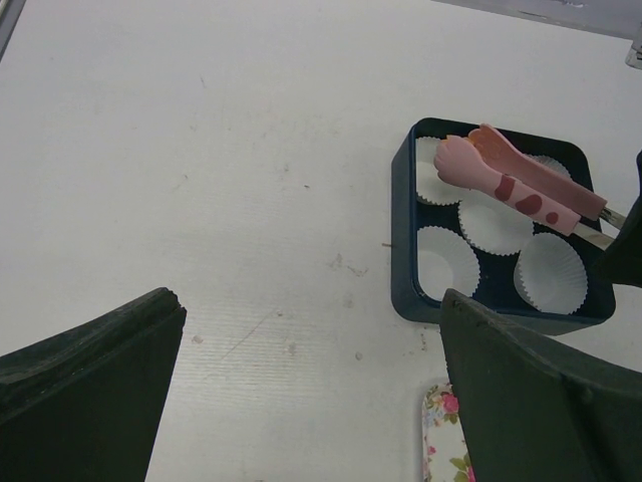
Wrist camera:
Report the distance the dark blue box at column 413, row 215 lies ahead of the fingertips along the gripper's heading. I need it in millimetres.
~177 millimetres

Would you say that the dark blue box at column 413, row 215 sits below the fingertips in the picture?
no

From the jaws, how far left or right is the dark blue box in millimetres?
82 millimetres to the right

